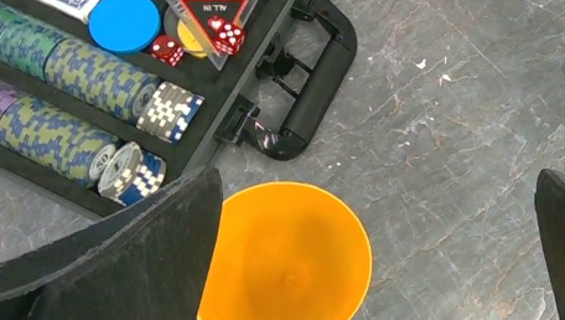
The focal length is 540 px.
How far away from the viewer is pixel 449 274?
0.410 meters

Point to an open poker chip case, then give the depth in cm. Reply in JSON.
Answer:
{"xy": [141, 68], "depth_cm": 41.2}

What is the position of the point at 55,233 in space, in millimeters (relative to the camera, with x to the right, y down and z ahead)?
(-164, 53, 439)

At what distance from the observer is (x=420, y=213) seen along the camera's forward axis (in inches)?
16.72

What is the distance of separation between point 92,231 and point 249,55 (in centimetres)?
31.9

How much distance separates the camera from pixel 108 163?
0.393 m

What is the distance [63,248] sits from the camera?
10.1 centimetres

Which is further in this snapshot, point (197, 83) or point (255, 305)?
point (197, 83)

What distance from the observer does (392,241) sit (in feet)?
1.380

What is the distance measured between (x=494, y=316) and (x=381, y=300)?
8.9 cm

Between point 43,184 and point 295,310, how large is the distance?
0.212 metres

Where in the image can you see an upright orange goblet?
(281, 264)

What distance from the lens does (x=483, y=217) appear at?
0.420 m

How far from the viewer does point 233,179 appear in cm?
44.2

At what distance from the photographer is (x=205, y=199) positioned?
142mm

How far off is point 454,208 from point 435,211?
16 millimetres

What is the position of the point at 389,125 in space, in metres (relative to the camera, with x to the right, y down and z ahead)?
(0.091, -0.029, 0.447)

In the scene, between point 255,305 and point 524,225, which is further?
point 524,225
